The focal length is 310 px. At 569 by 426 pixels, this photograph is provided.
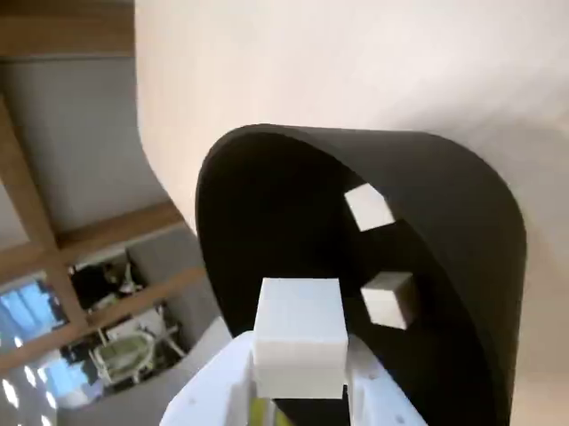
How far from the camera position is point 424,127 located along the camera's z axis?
0.138 metres

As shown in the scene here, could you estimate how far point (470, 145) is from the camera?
125 millimetres

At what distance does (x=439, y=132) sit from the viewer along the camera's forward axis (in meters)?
0.133
